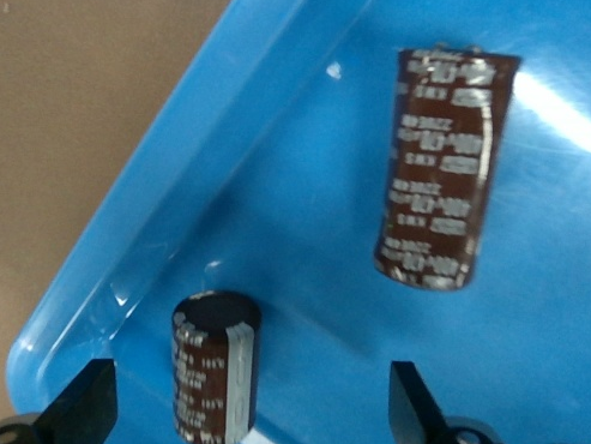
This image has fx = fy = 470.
Input: Lateral offset direction of the dark-brown cylindrical capacitor at (x=452, y=100) relative to the TCP: left or right?
Output: right
Input: Aligning with the dark round capacitor at (x=215, y=324). Lateral correction? Vertical correction?
Output: left by 11 mm, up by 28 mm
Input: Operator question: how far should I jog the arm left/right and up/down to center on the shallow blue plastic tray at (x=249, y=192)?
Output: left by 0 mm, up by 69 mm
Input: Tell me the distance between the camera and the shallow blue plastic tray.
Output: 151 mm
